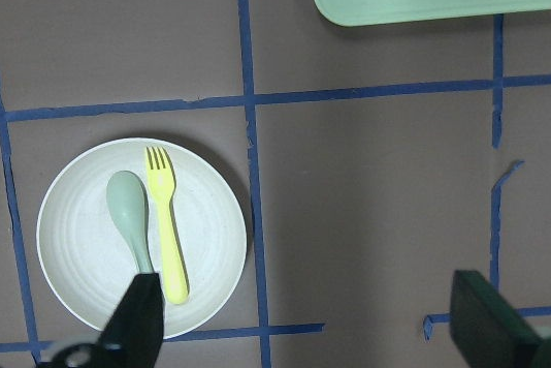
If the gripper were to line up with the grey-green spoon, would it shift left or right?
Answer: Left
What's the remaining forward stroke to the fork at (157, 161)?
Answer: 0.313 meters
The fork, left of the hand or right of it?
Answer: Left
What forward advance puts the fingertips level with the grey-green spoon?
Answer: 0.313 meters
